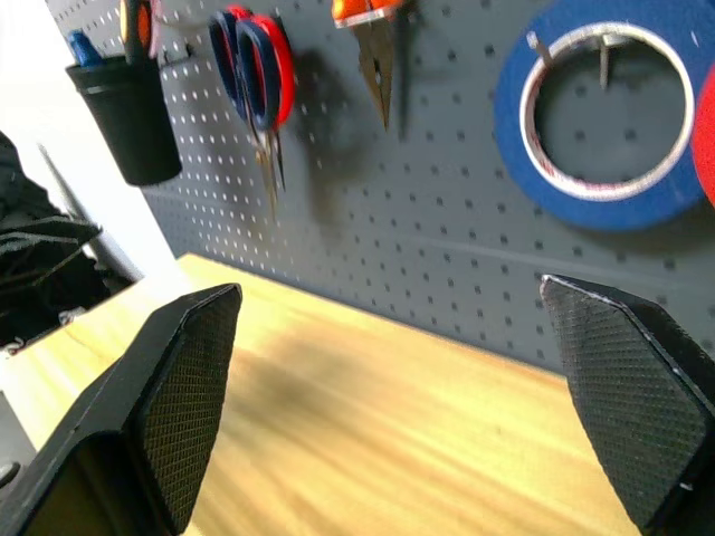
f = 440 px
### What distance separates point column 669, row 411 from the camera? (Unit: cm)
~6.3cm

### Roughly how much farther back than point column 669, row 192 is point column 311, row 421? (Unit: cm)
~13.7cm

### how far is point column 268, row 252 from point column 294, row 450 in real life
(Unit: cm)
~29.2cm

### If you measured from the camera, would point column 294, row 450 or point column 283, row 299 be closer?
Point column 294, row 450

